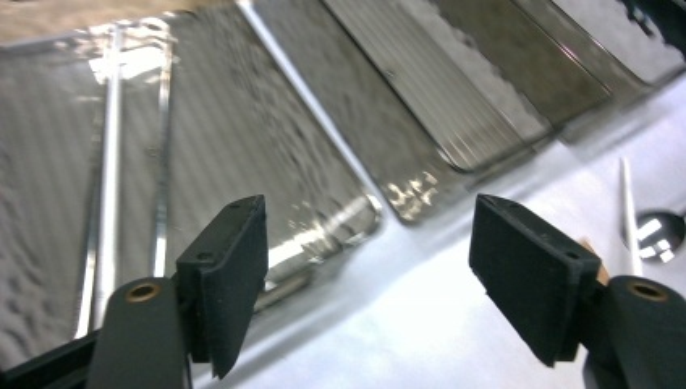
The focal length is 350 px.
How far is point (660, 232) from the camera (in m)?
0.279
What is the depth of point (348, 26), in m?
0.332
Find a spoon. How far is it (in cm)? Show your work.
Location: (660, 234)
Edges: (658, 258), (662, 211)
Span in the image = √((662 - 658)² + (258 - 211)²) = 47 px
True span ≈ 3.8 cm
Depth = focal length × true span / span in the image = 350 × 3.8 / 47 = 28.3 cm
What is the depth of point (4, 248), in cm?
18.5
